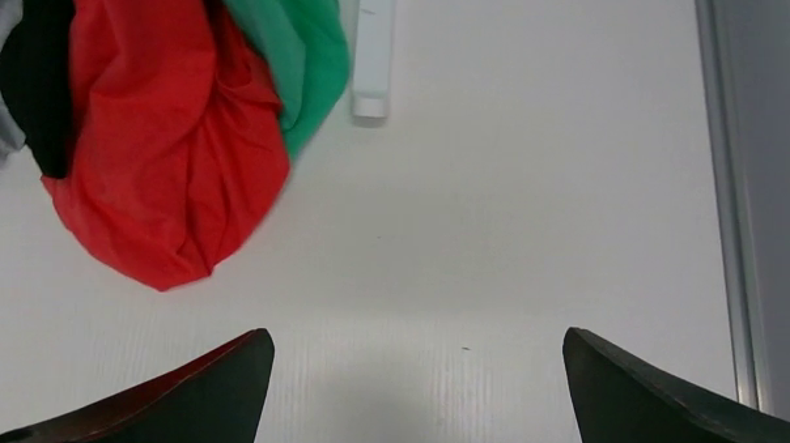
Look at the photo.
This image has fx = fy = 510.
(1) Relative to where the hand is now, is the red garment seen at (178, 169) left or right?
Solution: left
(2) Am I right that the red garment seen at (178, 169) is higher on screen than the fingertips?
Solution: yep
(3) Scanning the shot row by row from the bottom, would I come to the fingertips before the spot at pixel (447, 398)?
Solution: nope
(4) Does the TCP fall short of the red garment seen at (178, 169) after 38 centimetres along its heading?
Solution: nope
